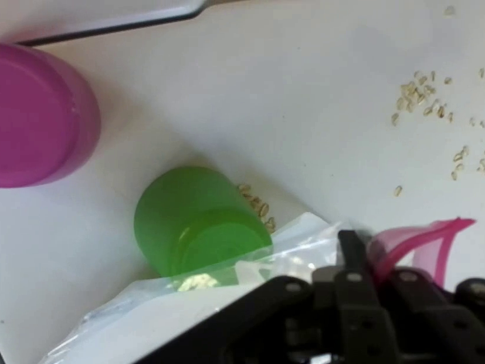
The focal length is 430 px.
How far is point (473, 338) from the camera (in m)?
0.092
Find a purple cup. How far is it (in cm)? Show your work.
Pixel: (3, 114)
Opposite edges: (6, 43), (6, 187)
Span in pixels = 187 - 43 = 144 px
Actual span ~ 5.7 cm
Distance = focal length * actual span / span in pixels = 430 * 5.7 / 144 = 17.0 cm
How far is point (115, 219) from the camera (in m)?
0.277
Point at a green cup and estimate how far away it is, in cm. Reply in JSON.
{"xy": [184, 214], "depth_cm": 21.2}
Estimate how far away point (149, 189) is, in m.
0.274
